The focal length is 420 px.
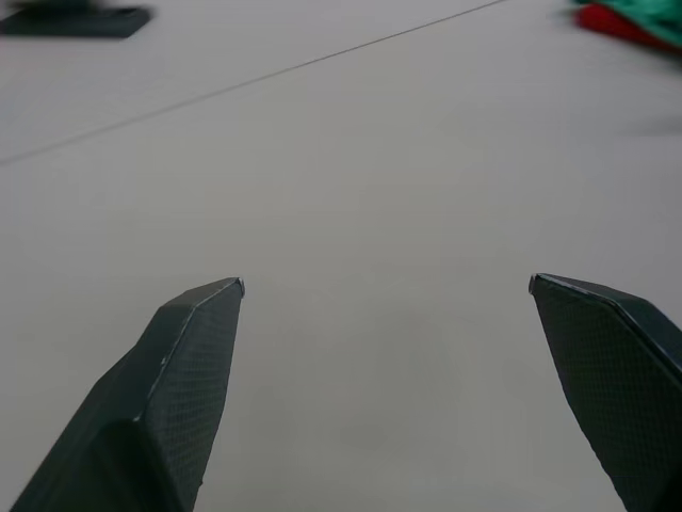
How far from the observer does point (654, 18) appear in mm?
368

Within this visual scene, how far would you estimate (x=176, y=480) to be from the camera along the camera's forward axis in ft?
0.198

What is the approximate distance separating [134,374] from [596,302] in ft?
0.252

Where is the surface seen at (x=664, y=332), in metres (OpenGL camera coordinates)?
(0.051, -0.012, -0.064)

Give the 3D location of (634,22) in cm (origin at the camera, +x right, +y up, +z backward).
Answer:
(26.9, 21.1, -37.4)

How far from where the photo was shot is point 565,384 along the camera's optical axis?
8.6cm

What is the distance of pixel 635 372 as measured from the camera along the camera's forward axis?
6.4cm

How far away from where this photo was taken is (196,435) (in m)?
0.068

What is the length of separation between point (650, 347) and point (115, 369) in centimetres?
8.0

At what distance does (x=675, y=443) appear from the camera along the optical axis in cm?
5.7

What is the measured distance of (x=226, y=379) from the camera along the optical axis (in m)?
0.085

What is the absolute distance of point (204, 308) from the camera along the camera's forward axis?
75mm

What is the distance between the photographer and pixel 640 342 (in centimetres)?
6.3

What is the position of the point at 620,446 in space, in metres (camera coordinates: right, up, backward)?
(0.047, -0.032, -0.068)
